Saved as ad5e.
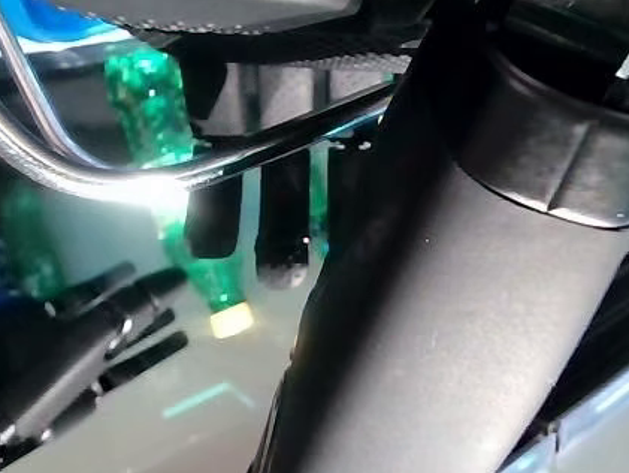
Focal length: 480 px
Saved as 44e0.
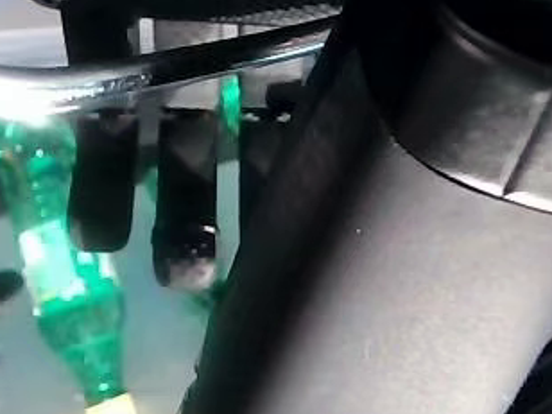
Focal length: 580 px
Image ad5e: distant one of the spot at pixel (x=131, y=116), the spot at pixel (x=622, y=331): spot at pixel (x=622, y=331)
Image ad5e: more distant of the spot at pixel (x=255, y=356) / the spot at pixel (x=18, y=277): spot at pixel (x=255, y=356)
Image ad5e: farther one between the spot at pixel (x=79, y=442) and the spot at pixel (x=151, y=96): spot at pixel (x=79, y=442)
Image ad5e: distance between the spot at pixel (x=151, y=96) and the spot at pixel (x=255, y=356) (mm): 339
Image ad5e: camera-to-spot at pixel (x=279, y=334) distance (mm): 613
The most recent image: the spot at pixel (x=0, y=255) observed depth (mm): 601
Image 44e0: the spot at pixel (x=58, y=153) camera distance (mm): 412
